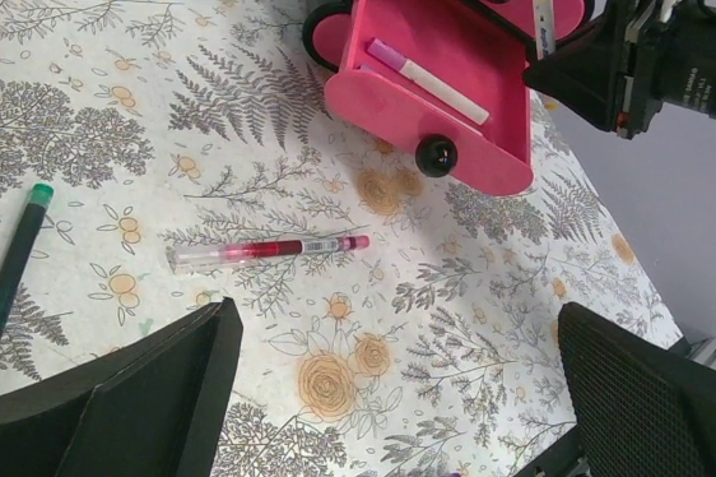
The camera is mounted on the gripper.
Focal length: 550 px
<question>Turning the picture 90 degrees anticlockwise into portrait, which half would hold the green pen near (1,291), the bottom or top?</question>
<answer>Bottom</answer>
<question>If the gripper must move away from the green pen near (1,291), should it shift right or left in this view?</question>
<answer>Right</answer>
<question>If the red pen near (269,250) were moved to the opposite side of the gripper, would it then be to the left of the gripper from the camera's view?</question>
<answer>No</answer>
